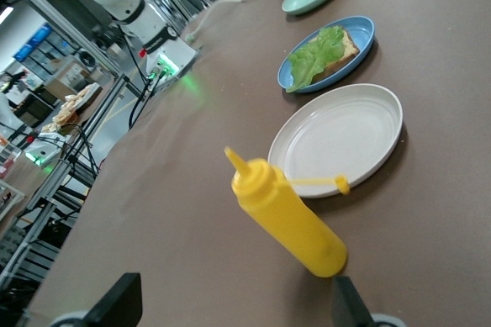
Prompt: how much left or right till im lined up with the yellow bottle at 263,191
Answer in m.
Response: Right: 0.014 metres

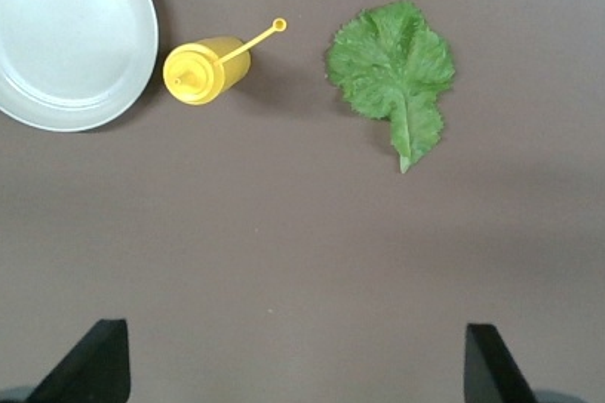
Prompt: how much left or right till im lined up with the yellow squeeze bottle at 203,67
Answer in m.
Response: Left: 0.089 metres

